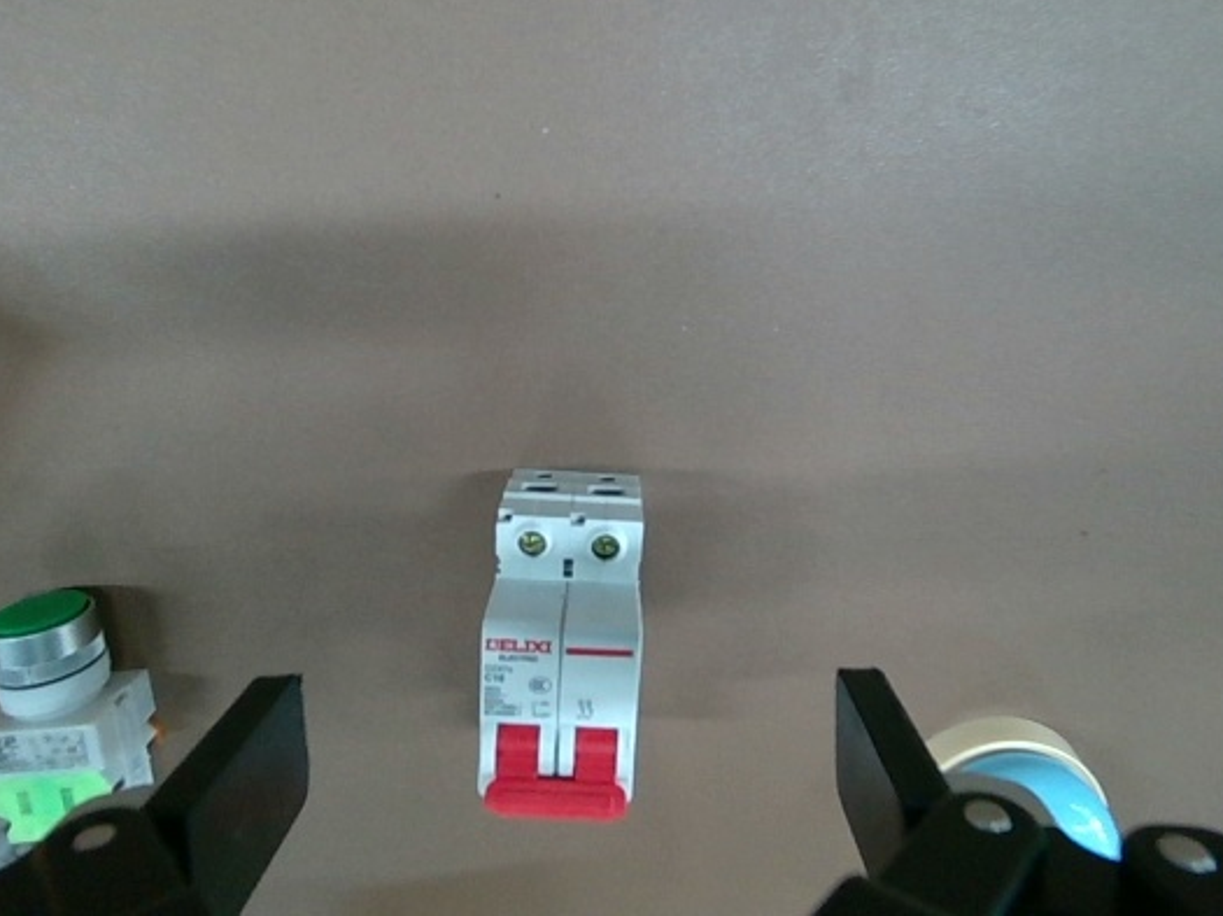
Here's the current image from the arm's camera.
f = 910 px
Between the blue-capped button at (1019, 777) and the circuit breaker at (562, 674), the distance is 15 centimeters.
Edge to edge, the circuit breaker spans 4 centimeters.
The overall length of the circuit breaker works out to 9 centimeters.
